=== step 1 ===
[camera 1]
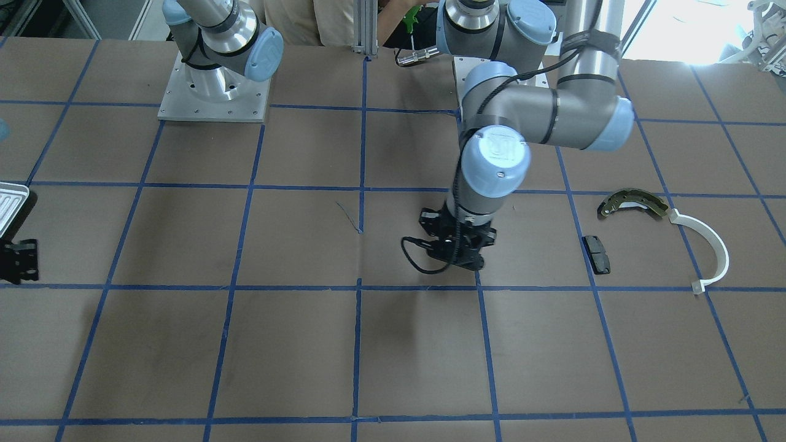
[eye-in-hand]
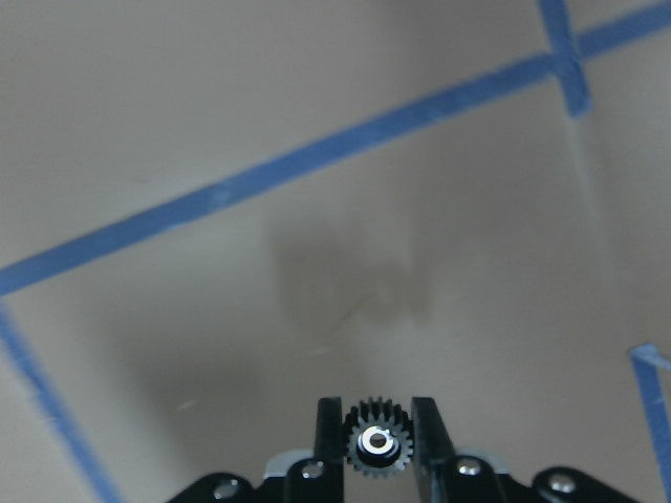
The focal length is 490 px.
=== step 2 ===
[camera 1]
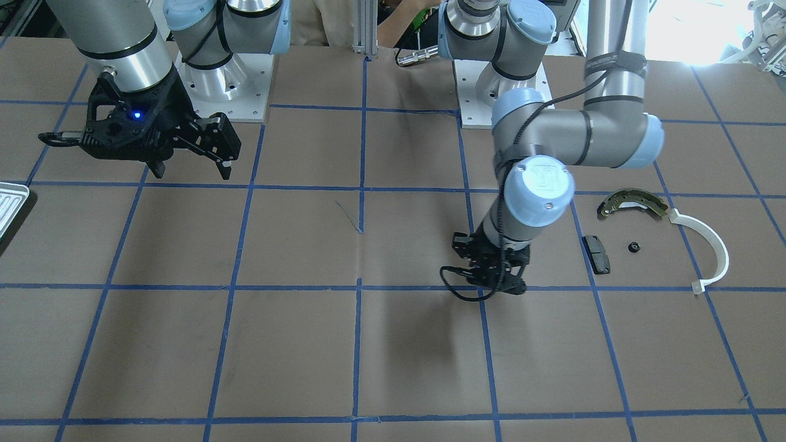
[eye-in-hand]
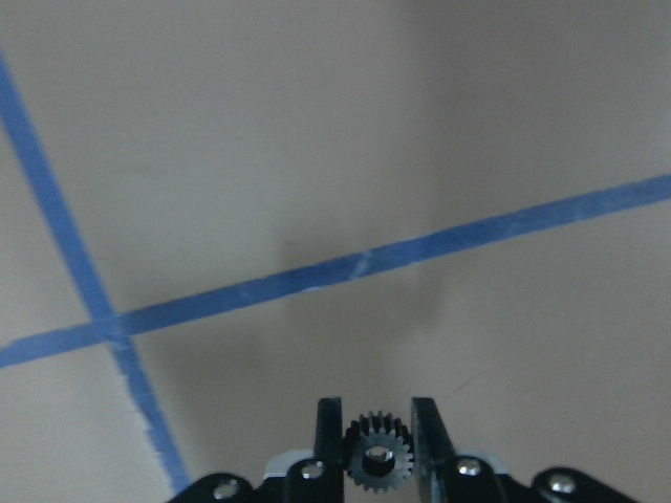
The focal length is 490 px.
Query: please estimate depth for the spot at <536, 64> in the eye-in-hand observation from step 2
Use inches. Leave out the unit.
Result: 7.0
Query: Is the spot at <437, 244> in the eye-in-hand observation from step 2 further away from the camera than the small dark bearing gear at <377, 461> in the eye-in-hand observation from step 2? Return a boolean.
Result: True
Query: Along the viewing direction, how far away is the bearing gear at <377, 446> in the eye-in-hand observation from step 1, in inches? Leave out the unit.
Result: 5.3
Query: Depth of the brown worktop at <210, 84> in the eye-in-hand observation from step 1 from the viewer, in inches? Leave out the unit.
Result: 6.9
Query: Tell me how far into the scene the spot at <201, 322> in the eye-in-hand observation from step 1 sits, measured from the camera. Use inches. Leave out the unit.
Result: 7.7
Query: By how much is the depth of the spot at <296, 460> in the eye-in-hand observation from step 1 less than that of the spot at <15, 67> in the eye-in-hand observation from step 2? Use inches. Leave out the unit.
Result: 2.2
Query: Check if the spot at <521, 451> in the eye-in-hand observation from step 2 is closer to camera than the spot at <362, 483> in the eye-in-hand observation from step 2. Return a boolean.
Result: False
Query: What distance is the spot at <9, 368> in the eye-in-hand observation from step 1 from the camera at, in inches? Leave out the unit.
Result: 7.7
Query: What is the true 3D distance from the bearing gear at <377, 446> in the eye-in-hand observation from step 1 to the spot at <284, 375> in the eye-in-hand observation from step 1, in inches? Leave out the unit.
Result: 3.1
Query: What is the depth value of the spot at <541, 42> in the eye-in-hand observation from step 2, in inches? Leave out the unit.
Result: 6.9
